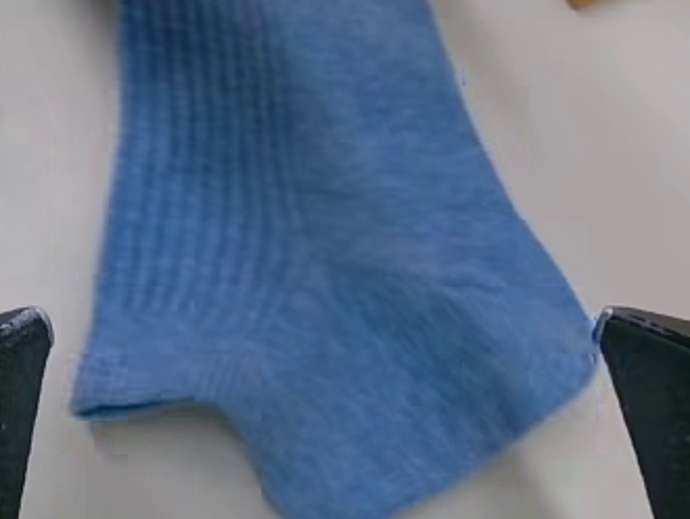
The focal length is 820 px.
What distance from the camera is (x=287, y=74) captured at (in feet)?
0.56

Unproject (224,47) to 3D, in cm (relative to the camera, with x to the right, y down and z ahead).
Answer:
(-2.5, -4.4, 16.8)

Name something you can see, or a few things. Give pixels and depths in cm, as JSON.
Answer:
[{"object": "light blue sock", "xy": [304, 170], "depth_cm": 16.6}]

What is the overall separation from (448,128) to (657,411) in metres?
0.10

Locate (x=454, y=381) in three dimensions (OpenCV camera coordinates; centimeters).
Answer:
(2.1, 2.4, 16.2)

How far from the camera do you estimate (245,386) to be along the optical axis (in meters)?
0.15

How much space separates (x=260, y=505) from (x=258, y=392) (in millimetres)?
20

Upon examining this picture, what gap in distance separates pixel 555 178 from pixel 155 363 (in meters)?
0.10

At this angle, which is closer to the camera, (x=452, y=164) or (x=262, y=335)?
(x=262, y=335)

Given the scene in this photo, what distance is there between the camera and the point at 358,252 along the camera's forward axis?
0.16 m

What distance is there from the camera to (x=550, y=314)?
173 mm

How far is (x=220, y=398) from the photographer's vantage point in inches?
5.71

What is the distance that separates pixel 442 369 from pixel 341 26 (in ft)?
0.26

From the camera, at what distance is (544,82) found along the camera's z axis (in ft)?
0.67

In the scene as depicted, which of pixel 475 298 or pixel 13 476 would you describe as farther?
pixel 475 298

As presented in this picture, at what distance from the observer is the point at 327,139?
0.558 feet

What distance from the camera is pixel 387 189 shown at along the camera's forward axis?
0.17 meters
